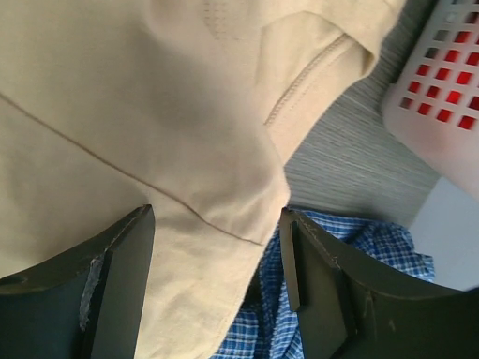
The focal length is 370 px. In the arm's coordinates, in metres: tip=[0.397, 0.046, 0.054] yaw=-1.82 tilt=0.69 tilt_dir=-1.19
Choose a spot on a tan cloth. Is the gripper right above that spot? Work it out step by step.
Tan cloth: at (102, 83)
Spot straight below the gripper: (196, 199)
Offset right in the picture ≈ -0.031 m
Offset up in the picture ≈ 0.053 m
Picture right, in the arm's axes = (cos(yaw), sin(yaw)) = (cos(-1.82), sin(-1.82)) = (-0.247, -0.969)
Picture up, in the arm's axes = (-sin(yaw), cos(yaw)) = (0.969, -0.247)
Move = offset right × picture right + offset up × picture up = -0.031 × (-0.247, -0.969) + 0.053 × (0.969, -0.247) = (0.059, 0.017) m
Goal = tip + move = (0.397, 0.046) + (0.059, 0.017) = (0.456, 0.063) m
Length of the move = √(0.059² + 0.017²) = 0.061 m
Lined up (within 0.02 m)? 0.061 ≥ 0.02, so no
